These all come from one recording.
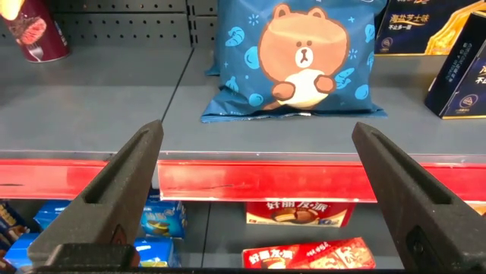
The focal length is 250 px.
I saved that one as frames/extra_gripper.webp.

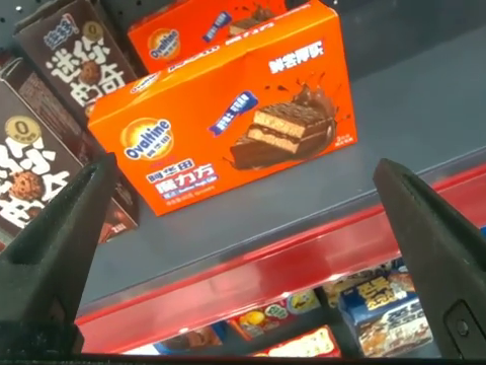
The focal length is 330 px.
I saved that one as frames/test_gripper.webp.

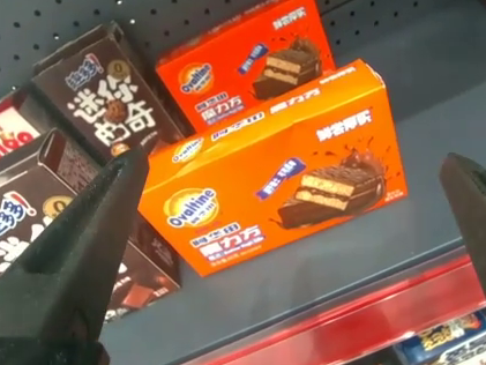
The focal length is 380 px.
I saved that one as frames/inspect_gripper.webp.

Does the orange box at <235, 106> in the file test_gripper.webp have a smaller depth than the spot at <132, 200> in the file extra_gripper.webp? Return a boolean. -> False
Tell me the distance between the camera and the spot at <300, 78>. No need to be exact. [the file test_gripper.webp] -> Approx. 220 mm.
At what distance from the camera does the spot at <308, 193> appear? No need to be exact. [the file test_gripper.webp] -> Approx. 245 mm.
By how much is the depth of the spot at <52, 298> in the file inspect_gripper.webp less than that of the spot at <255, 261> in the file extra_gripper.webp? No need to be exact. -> 402 mm.
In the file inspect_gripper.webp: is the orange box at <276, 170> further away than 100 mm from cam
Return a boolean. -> True
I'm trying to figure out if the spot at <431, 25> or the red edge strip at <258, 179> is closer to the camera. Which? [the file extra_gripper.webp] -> The red edge strip at <258, 179>.
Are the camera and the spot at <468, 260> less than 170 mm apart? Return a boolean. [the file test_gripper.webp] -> True
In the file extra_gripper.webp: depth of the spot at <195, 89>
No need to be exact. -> Approx. 350 mm.
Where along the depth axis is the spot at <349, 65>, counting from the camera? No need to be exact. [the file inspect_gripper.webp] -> Approx. 243 mm.
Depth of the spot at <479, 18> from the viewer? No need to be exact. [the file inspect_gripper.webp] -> Approx. 387 mm.
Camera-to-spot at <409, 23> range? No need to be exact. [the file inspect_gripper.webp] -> Approx. 434 mm.
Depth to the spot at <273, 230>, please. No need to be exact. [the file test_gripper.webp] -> Approx. 230 mm.
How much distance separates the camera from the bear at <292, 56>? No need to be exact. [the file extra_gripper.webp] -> Approx. 276 mm.
